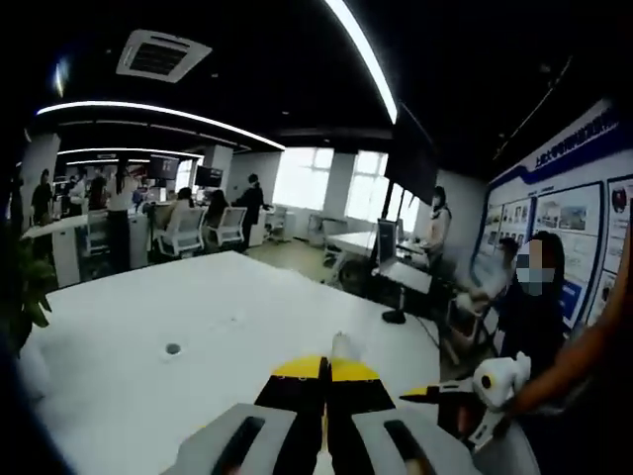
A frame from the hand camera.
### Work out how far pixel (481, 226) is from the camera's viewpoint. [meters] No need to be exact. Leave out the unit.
3.3

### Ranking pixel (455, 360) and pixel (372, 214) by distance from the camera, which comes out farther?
pixel (372, 214)

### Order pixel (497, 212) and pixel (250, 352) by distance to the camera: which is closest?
pixel (250, 352)

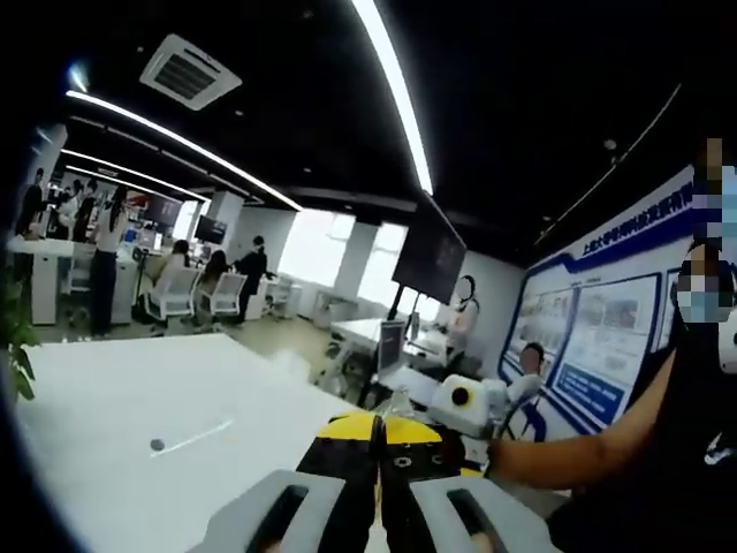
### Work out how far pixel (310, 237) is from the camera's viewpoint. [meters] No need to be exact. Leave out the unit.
5.4

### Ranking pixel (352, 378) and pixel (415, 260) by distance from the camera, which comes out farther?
pixel (352, 378)

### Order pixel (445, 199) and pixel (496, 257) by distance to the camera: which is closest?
pixel (445, 199)

